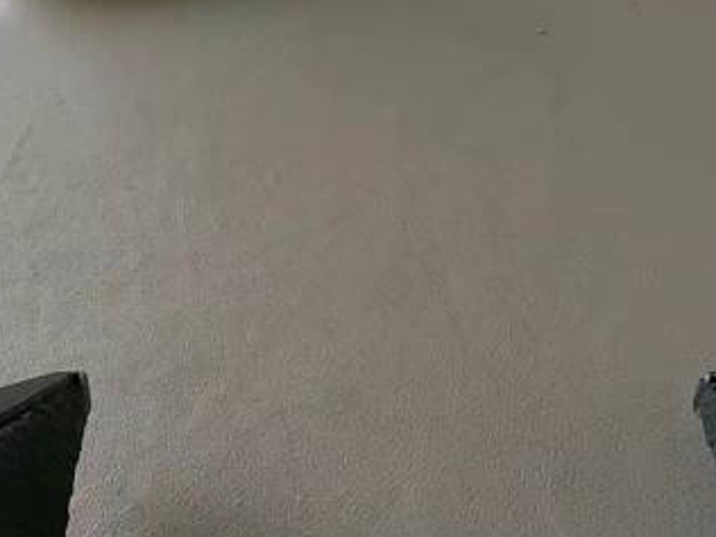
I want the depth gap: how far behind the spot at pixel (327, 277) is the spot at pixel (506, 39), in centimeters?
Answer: 4cm
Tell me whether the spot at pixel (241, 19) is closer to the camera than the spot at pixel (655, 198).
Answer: No
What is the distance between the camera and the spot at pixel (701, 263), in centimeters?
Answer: 12cm
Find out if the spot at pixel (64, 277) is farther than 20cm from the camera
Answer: No
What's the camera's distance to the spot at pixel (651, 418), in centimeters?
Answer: 11cm
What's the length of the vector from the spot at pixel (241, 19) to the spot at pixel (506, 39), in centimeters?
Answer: 5cm
